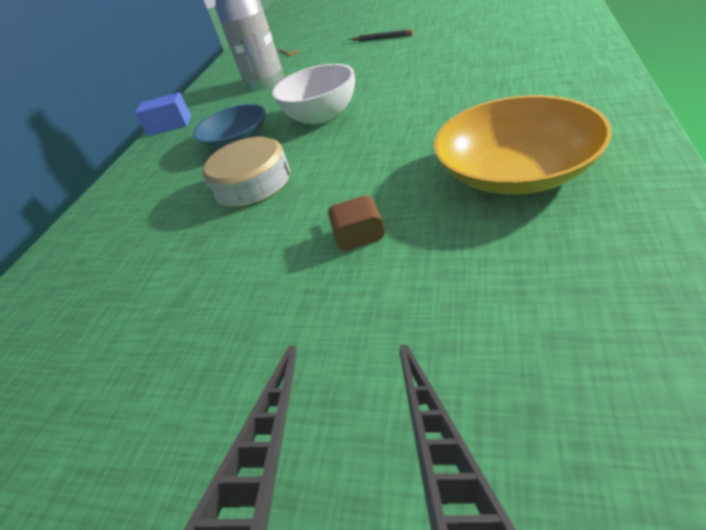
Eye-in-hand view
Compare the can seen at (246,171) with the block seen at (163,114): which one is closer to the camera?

can

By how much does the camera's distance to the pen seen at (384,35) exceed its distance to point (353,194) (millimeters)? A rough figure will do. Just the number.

293

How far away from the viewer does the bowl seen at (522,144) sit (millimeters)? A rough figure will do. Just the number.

433

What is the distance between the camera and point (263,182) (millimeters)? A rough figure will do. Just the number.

453

